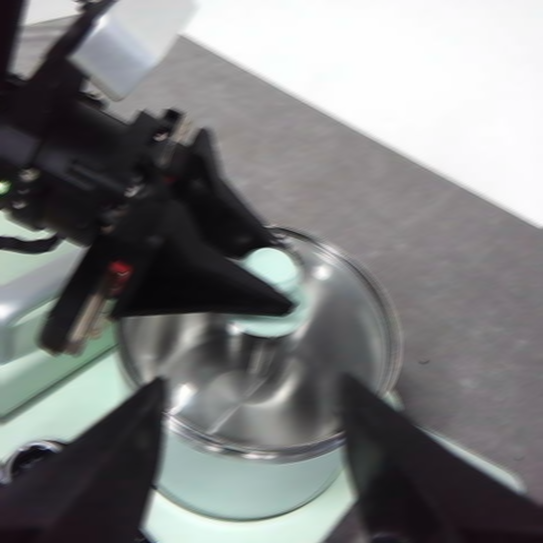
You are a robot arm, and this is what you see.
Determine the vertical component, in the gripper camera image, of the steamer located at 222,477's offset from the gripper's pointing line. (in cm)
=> down 11.6 centimetres
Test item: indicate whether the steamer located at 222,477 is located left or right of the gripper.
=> left
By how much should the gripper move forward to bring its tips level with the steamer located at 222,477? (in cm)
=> about 9.6 centimetres
